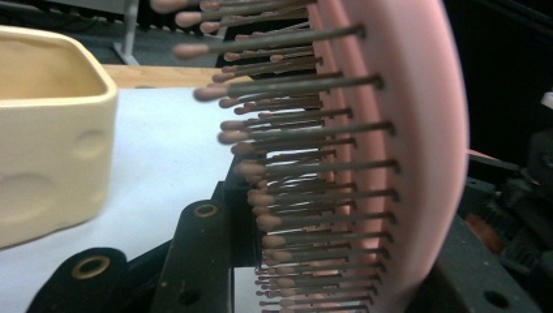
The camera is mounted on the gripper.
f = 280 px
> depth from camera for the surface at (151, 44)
188.9cm
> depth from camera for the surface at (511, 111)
79.1cm
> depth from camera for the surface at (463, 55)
84.0cm
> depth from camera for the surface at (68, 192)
17.7cm
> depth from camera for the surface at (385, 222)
6.1cm
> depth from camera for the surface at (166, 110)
36.6cm
